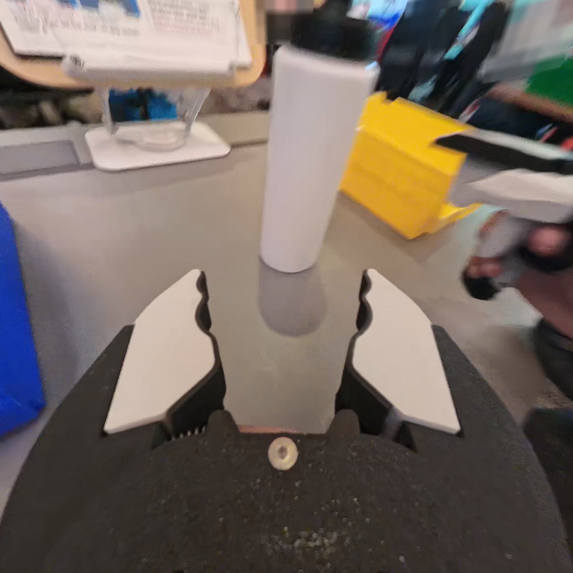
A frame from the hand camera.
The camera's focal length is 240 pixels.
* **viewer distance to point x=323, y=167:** 19.2 cm.
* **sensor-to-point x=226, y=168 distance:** 43.2 cm.
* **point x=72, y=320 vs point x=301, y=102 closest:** Point x=301, y=102.
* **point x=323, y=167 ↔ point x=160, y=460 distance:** 20.2 cm.
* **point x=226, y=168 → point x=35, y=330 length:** 35.3 cm.
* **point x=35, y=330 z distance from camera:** 20.7 cm.
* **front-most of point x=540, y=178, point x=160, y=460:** Point x=160, y=460.
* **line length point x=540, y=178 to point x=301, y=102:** 15.0 cm.
